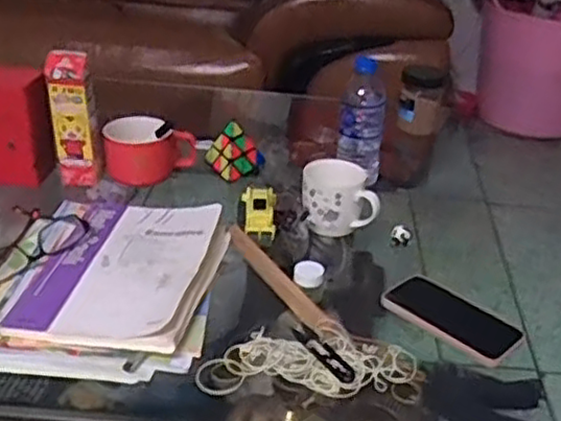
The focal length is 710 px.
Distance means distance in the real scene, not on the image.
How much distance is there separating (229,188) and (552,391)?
2.300 ft

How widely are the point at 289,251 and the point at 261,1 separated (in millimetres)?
1395

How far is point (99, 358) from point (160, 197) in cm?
53.2

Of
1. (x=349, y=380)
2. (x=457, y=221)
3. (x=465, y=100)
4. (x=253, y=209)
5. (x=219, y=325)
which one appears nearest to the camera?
(x=349, y=380)

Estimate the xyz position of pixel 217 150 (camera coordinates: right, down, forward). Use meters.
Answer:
(-0.096, -0.092, 1.115)

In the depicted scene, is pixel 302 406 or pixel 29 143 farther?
pixel 29 143

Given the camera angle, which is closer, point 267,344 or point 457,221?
point 267,344

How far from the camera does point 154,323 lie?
0.702 meters

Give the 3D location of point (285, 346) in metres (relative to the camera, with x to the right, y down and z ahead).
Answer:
(0.006, 0.140, 0.725)

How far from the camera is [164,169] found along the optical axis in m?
1.027

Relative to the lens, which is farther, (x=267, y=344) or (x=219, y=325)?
(x=219, y=325)

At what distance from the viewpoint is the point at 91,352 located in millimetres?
697

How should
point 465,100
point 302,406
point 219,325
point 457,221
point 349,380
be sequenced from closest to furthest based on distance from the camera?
point 349,380, point 302,406, point 219,325, point 457,221, point 465,100

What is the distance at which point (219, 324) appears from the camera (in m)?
1.243

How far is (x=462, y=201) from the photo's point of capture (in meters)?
1.905

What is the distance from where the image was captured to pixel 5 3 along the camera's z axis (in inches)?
79.95

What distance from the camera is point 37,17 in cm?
197.7

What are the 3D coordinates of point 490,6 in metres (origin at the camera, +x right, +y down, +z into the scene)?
(0.721, -0.699, 2.405)

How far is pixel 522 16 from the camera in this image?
2.447 metres

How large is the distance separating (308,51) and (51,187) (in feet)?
3.352

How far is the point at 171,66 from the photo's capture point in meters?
1.780

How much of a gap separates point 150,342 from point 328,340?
0.179m

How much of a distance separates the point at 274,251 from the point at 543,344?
776 millimetres
